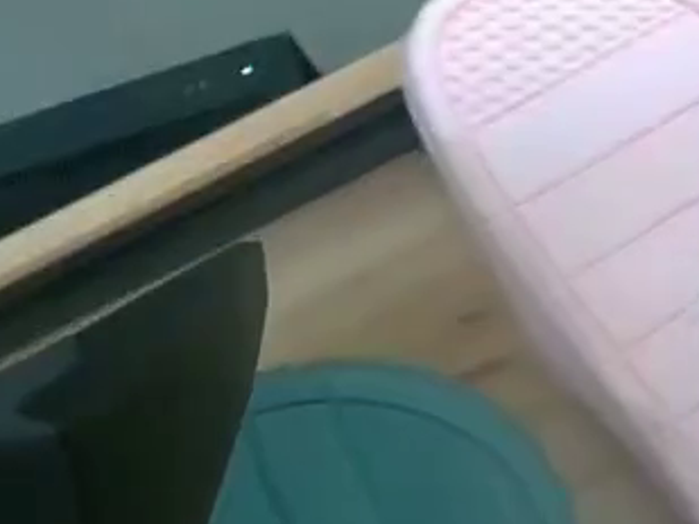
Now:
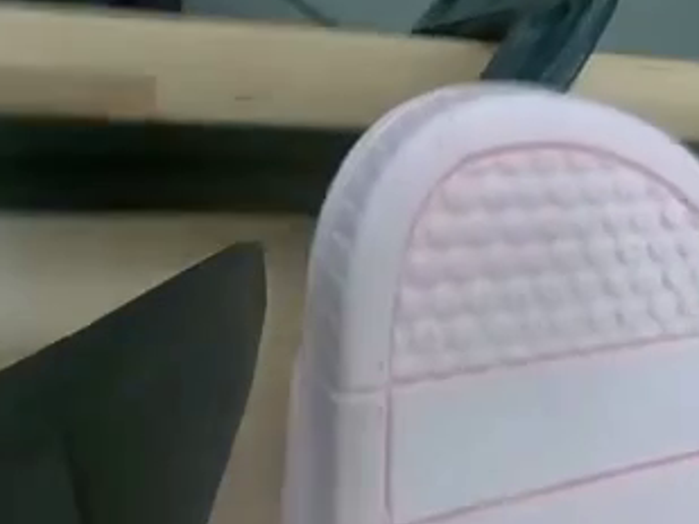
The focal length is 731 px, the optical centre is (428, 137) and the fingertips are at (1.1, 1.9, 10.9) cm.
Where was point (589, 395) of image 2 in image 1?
[603, 94]
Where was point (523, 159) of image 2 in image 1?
out of view
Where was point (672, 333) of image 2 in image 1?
[625, 41]
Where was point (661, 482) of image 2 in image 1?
[694, 122]
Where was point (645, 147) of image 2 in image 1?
out of view
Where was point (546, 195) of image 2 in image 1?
[502, 9]
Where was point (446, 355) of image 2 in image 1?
[491, 106]
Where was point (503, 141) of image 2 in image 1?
out of view
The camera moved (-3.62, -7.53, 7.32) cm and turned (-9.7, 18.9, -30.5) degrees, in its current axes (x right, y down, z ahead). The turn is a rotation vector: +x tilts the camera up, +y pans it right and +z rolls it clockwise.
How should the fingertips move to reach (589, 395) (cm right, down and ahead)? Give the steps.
Same point in image 1: (603, 94)
Lens distortion: small
With the camera's turn undone = (603, 94) rotated by (9.7, -18.9, 30.5) degrees = (400, 7)
Disparity in y = 7 - 395 = -388 px
Pixels from centre = 7 - 137 = -130 px
Depth = (focal length * move down - pixels from centre * move ahead) / disparity = (731 * (-7.53) - (-130) * 7.32) / (-388) = (-5504.43 - (-951.6)) / (-388) = -4552.83 / (-388) = 11.7 cm
Right of the camera = (x - centre x) * depth / focal length = (589 - 428) * 11.7 / 731 = 2.6 cm
Down from the camera = (y - centre y) * depth / focal length = (395 - 137) * 11.7 / 731 = 4.1 cm
From the fingertips = (right, down, depth) - fingertips = (2.6, 4.1, 11.7) - (1.1, 1.9, 10.9) = (1.5, 2.2, 0.8) cm
Would the fingertips close on that exact spot? no
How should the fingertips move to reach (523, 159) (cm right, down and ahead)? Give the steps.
Same point in image 1: out of view, so can't triangulate
Depth ≈ 11.4 cm
Right of the camera = (x - centre x) * depth / focal length = (523 - 428) * 11.4 / 731 = 1.5 cm
Down from the camera = (y - centre y) * depth / focal length = (159 - 137) * 11.4 / 731 = 0.3 cm
From the fingertips = (right, down, depth) - fingertips = (1.5, 0.3, 11.4) - (1.1, 1.9, 10.9) = (0.4, -1.6, 0.5) cm
Would the fingertips close on that exact spot? maybe
